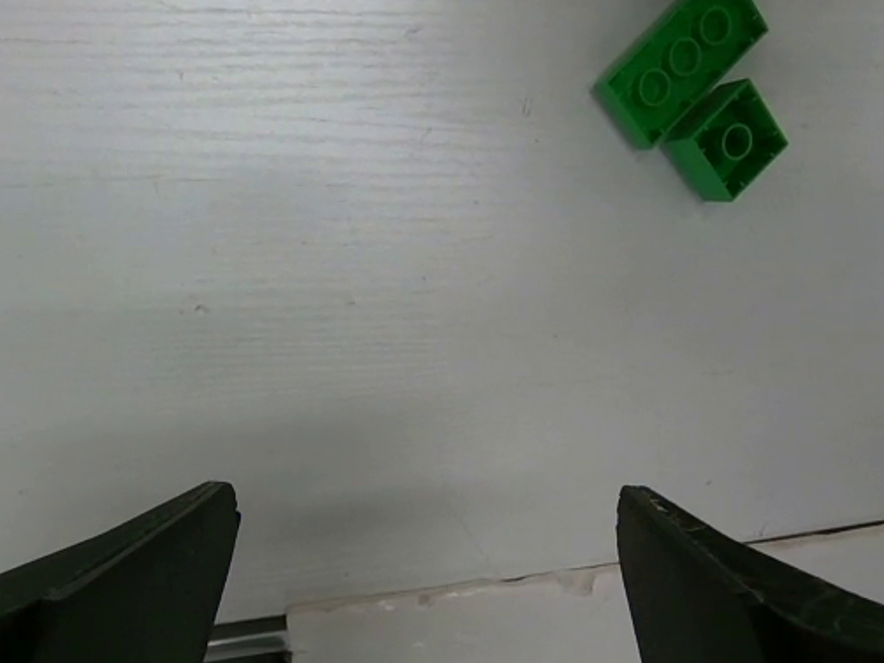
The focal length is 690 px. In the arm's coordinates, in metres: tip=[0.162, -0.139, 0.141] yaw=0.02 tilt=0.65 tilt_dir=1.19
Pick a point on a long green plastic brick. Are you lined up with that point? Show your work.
Long green plastic brick: at (709, 29)
Going straight down, the gripper lands at: (339, 371)
Offset right in the picture: about 0.144 m
Offset up in the picture: about 0.127 m
Picture right, in the arm's axes = (cos(yaw), sin(yaw)) = (cos(0.02), sin(0.02)) = (1.000, 0.020)
Picture up, in the arm's axes = (-sin(yaw), cos(yaw)) = (-0.020, 1.000)
Move = offset right * picture right + offset up * picture up = 0.144 * (1.000, 0.020) + 0.127 * (-0.020, 1.000) = (0.141, 0.130) m
Target = tip + move = (0.162, -0.139) + (0.141, 0.130) = (0.303, -0.009) m
Length of the move = sqrt(0.141^2 + 0.130^2) = 0.192 m
Lined up (within 0.02 m)? 0.192 >= 0.02, so no
